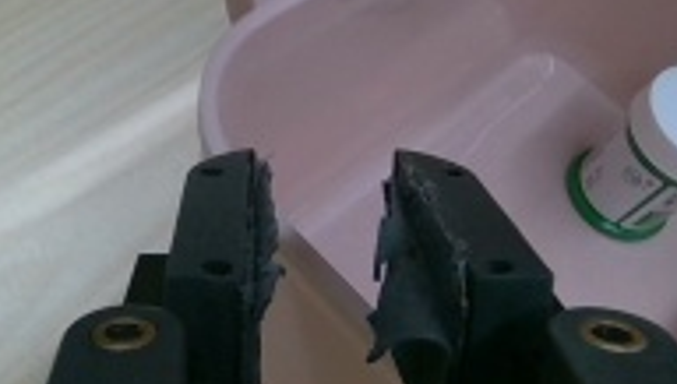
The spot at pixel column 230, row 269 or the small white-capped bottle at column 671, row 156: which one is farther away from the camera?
small white-capped bottle at column 671, row 156
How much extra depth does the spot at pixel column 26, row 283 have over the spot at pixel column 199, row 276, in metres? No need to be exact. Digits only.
0.15
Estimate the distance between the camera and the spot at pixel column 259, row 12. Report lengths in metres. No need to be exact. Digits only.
0.12
